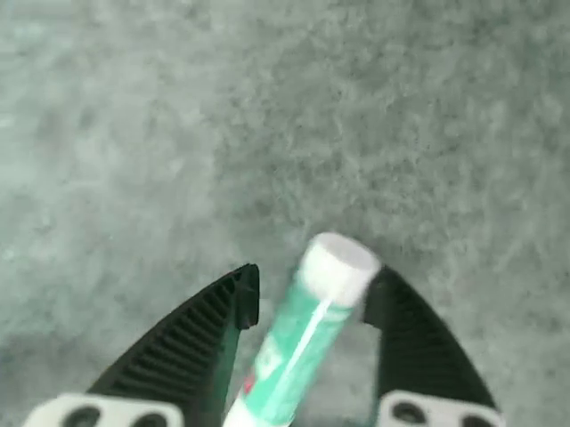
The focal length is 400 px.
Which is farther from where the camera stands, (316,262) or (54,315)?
(54,315)

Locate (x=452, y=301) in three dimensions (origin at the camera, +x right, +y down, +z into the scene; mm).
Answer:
(49, 27, 125)

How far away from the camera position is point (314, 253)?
11.7 cm

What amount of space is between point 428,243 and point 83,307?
114 millimetres

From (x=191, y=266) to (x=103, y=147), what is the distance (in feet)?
0.144

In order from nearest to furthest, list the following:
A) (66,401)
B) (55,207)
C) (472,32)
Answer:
(66,401), (472,32), (55,207)

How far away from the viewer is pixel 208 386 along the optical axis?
0.085m

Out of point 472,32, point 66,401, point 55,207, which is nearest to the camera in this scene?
point 66,401

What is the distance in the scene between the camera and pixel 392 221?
119mm

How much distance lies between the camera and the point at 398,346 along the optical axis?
93mm

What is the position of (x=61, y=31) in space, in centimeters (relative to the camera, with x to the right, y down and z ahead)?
(-6.3, -4.9, 10.8)

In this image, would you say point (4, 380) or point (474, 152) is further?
point (4, 380)

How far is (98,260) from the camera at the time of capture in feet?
0.425

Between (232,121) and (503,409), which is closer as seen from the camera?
(232,121)

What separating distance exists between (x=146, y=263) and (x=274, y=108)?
64 millimetres

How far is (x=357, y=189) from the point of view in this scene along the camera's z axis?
0.117 m

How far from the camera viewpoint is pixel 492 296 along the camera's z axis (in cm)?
12.3

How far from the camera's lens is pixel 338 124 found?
0.365 ft

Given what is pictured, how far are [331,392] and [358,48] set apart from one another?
0.110 metres

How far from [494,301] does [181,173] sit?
103mm

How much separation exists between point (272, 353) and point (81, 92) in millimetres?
95

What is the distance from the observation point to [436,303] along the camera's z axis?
12.6 cm

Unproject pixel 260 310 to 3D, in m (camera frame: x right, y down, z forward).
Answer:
(-0.011, 0.031, 0.131)
